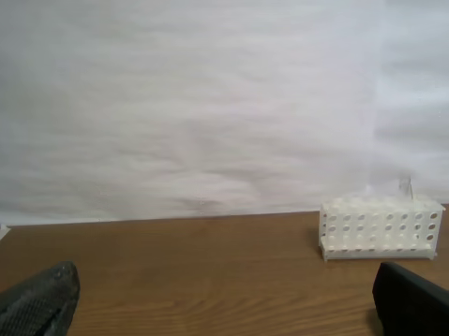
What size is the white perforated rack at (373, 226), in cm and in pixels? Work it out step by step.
Physical size ≈ 18.5 cm
Opposite edges: (318, 228), (438, 226)
Size in pixels = √((438 - 318)² + (228 - 226)²) = 120 px
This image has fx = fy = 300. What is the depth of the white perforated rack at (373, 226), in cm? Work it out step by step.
Distance from the camera = focal length · physical size / size in pixels = 300 · 18.5 / 120 = 46.2 cm
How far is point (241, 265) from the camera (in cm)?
51.2
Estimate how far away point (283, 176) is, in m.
0.66
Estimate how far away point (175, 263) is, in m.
0.53
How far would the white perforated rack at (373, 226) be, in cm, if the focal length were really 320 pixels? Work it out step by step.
Distance from the camera = focal length · physical size / size in pixels = 320 · 18.5 / 120 = 49.3 cm
